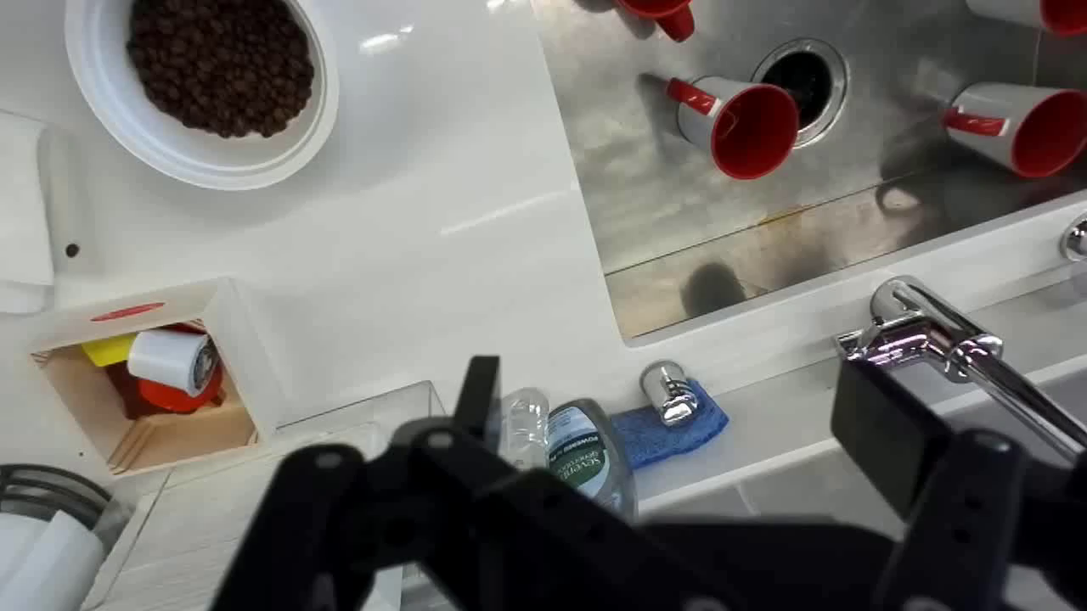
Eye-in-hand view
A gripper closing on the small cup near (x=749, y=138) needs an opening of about 95 millimeters.
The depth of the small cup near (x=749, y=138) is 529 millimeters.
